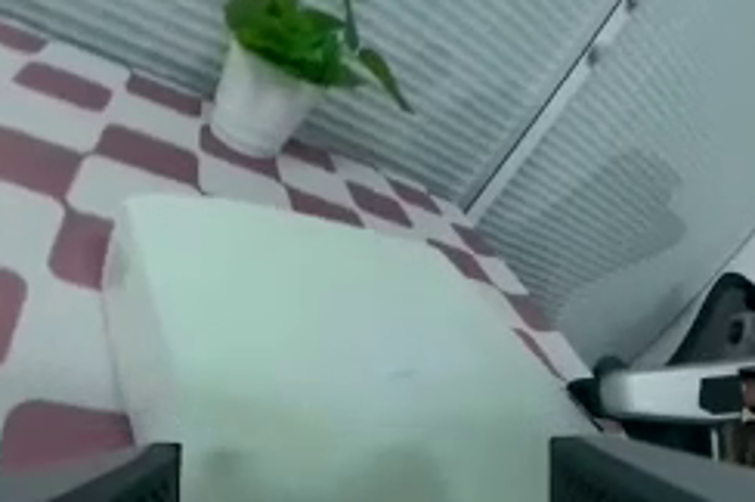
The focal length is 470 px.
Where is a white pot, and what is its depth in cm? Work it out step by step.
Pixel: (261, 106)
Opposite edges: (218, 87), (294, 128)
Apparent size = sqrt((294 - 218)^2 + (128 - 87)^2) = 86 px
True size ≈ 8.4 cm
Depth = focal length * true size / apparent size = 470 * 8.4 / 86 = 45.9 cm
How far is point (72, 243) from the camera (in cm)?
23.6
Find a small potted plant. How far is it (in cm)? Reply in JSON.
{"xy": [295, 51], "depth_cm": 40.8}
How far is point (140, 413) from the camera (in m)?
0.16
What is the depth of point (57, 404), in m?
0.16
